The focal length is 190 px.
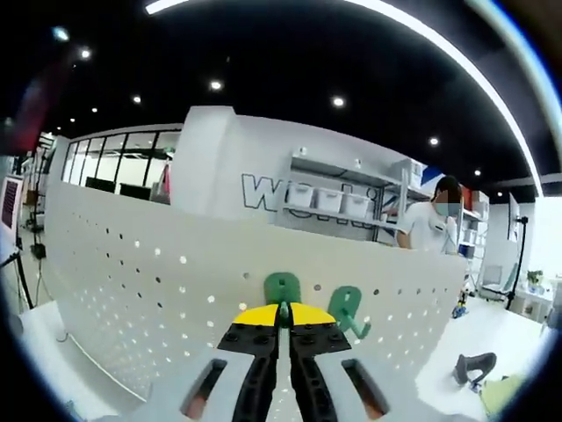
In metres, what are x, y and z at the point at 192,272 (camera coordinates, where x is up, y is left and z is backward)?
(-0.043, 0.071, -0.127)

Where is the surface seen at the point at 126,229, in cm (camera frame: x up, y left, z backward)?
(-1.1, 14.4, -12.5)

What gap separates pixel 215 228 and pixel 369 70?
2504 mm

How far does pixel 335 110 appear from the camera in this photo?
2.490 m

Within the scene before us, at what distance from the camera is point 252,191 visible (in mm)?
2563

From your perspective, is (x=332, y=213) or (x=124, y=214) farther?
(x=332, y=213)

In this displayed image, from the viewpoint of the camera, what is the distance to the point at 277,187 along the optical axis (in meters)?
2.585

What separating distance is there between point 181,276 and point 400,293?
18.7 centimetres

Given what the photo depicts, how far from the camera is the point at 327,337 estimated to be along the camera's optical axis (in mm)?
71

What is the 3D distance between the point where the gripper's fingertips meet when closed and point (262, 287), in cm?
2.7

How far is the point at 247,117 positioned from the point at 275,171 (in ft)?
3.359

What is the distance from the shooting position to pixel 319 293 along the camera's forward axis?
0.425ft

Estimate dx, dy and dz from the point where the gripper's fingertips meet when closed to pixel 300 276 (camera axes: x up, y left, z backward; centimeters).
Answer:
(1.3, -0.1, -0.1)

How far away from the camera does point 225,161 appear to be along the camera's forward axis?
2.537 m

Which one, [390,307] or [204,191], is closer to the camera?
[390,307]

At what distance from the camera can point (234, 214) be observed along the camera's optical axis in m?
2.549

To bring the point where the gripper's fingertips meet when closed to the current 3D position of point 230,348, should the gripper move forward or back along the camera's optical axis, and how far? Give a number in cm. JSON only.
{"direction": "back", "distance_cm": 7.1}

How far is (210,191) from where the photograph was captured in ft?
7.705

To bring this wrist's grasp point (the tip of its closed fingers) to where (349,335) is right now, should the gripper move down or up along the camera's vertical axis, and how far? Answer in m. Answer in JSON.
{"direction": "down", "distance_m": 0.048}

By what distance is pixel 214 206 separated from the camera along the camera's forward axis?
8.292 feet

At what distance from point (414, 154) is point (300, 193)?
8.625 feet

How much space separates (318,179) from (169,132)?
3.055 m

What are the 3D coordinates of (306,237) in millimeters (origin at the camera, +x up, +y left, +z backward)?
(-14, -15, -128)

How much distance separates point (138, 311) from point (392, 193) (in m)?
3.189

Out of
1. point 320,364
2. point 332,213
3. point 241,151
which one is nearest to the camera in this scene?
point 320,364

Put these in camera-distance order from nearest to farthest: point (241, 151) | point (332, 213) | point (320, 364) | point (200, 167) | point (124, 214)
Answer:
point (320, 364) → point (124, 214) → point (332, 213) → point (200, 167) → point (241, 151)

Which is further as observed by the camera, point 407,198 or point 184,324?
point 407,198
